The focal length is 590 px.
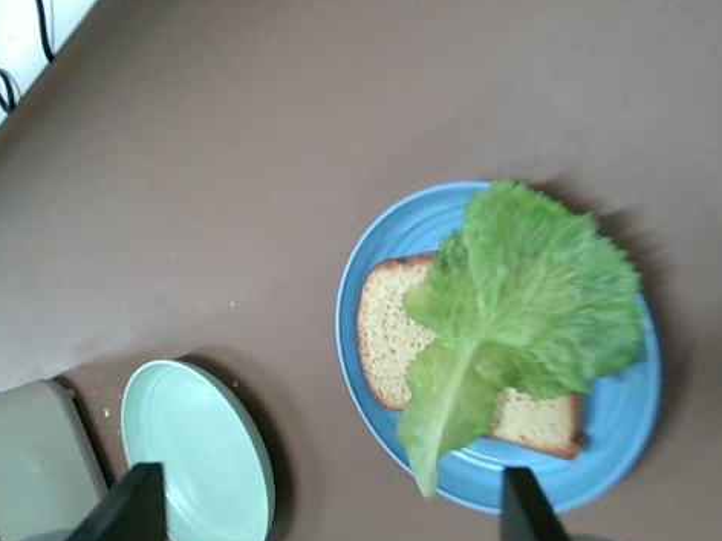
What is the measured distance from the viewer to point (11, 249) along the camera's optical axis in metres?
0.708

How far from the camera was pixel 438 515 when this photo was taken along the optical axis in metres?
0.409

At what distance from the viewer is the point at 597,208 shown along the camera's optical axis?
30.8 cm

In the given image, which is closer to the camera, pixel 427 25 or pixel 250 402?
pixel 427 25

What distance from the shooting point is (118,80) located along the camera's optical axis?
52.7cm

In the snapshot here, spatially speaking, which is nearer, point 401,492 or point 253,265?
point 401,492

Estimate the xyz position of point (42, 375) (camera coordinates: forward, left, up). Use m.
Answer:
(0.724, 0.386, -0.127)

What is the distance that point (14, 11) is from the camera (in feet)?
2.005

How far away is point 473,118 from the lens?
0.339m

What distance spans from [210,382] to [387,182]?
22.8 centimetres

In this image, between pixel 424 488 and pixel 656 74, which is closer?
pixel 656 74

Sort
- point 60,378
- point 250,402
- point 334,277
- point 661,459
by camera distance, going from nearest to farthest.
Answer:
1. point 661,459
2. point 334,277
3. point 250,402
4. point 60,378

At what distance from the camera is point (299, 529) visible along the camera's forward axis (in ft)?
1.638

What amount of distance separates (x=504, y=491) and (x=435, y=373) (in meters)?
0.182

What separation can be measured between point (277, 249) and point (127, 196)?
189 millimetres

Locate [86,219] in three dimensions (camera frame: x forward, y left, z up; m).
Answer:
(0.599, 0.275, 0.052)

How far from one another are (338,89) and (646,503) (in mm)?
311

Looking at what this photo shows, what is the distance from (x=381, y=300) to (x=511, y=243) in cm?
10.2

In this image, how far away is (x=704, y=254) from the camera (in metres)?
0.283

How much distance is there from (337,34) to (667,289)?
253 millimetres

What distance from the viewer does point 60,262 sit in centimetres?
64.6

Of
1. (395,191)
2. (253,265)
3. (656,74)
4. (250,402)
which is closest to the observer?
(656,74)

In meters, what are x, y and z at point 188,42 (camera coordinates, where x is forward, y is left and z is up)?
(0.466, 0.135, 0.180)
